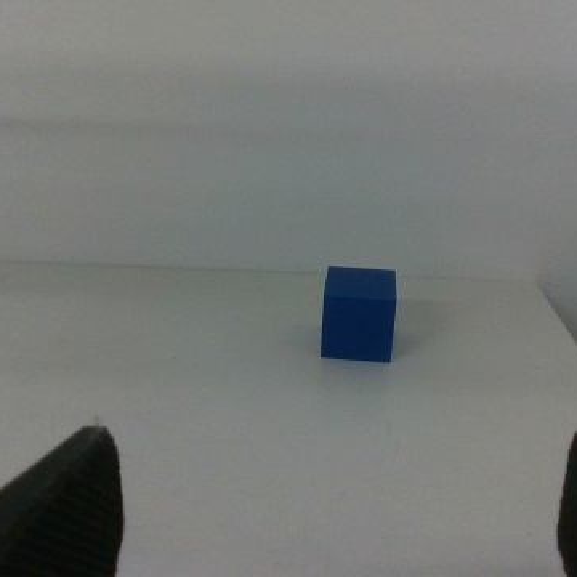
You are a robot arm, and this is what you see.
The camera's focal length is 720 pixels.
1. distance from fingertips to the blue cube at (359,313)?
15.0 inches
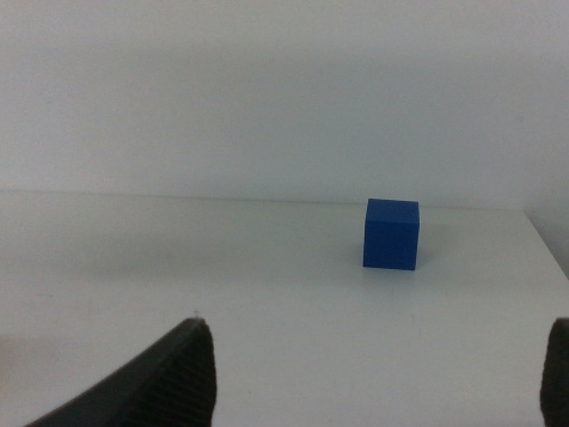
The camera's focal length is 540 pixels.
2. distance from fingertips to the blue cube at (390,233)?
15.0 inches
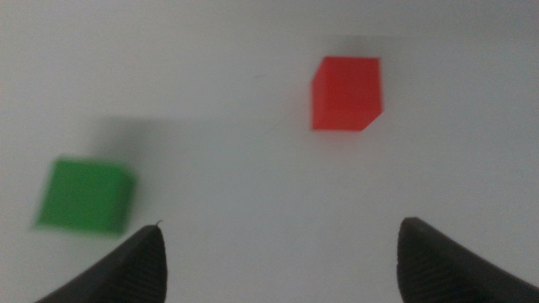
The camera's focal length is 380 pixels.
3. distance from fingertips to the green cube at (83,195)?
8.4 inches
